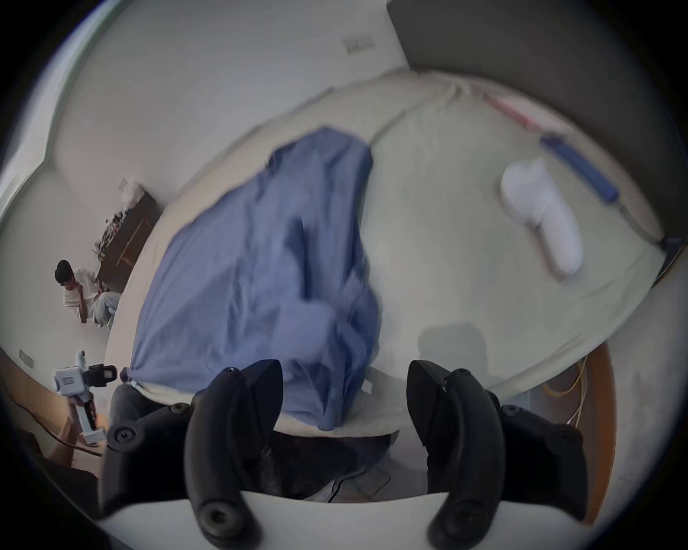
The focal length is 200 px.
Prompt: i need the depth for the point at 493,194
Use a full sentence.
Response: Seen from the camera, the point at 493,194 lies at a depth of 19.0 cm.

Prompt: Assess if the point at 382,304 is at a larger distance from the camera than the point at 468,157.
Response: no

Prompt: What is the depth value of the point at 364,384? Use a full sentence.
Response: The estimated depth of the point at 364,384 from the camera is 16.0 cm.

Prompt: Less than 15 cm between the lens and the point at 435,215?
Response: no

